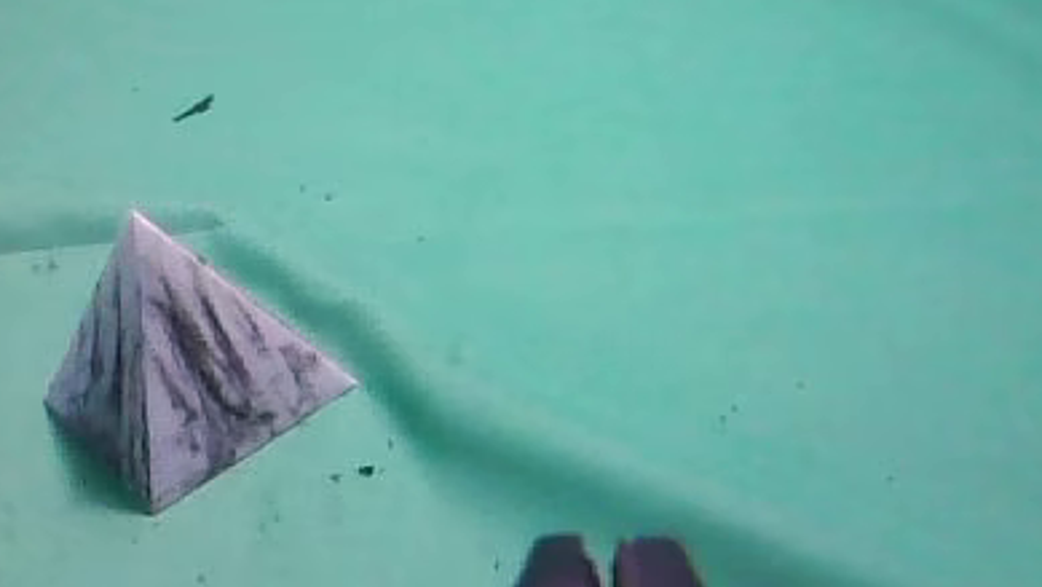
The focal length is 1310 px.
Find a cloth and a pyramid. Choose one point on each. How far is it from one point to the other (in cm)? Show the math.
Cloth: pixel (550, 451), depth ≈ 31.9 cm
Pyramid: pixel (186, 363), depth ≈ 31.8 cm
Difference in the image plane ≈ 9.0 cm
Depth difference = 31.9 − 31.8 = 0.1 cm
Straight-line distance = √(difference in the image plane² + depth difference²) = √(9.0² + 0.1²) = 9.0 cm
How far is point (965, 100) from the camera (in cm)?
42.5
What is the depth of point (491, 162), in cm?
42.4
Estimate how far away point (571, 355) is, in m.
0.35
